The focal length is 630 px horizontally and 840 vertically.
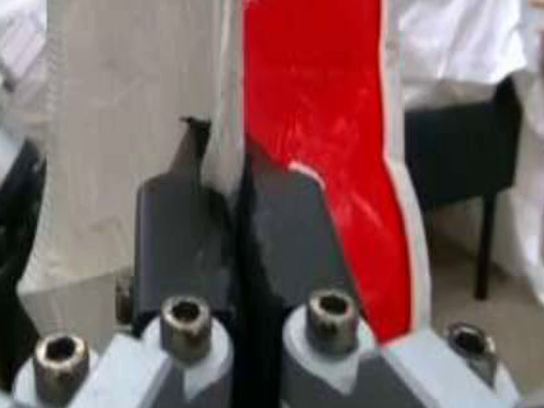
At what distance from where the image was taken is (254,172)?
4.80 inches

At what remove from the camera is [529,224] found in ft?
4.466

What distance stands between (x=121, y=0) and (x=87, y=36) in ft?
0.050

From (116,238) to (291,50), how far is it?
0.061m

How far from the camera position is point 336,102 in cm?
16.6

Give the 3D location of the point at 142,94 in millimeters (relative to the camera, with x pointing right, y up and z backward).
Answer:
(-35, 22, -164)

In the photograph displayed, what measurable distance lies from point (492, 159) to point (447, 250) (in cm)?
29.7

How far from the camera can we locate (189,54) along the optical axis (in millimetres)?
152

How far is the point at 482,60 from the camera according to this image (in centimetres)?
118.9

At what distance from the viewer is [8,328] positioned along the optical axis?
3.117 ft

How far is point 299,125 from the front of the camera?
16.0 cm

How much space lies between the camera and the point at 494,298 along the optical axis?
1394mm

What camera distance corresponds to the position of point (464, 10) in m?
1.177

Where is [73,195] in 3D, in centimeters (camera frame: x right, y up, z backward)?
(-5.9, 0.2, -17.9)

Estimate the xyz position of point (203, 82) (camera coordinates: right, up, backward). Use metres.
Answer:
(-0.017, 0.022, -0.149)
